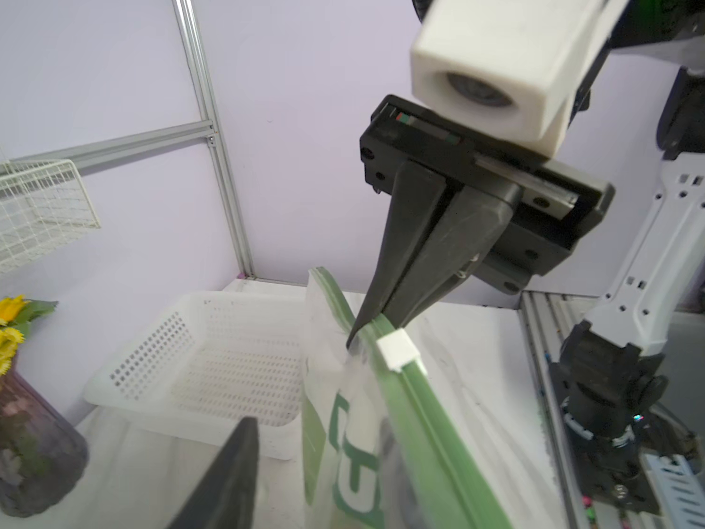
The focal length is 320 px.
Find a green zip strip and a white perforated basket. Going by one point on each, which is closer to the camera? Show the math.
Green zip strip: pixel (463, 514), depth ~ 6.0 cm
White perforated basket: pixel (208, 368), depth ~ 61.6 cm
Depths: 6.0 < 61.6
Closer to the camera: green zip strip
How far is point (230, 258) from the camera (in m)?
0.924
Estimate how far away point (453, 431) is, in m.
0.074
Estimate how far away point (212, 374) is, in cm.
60.5
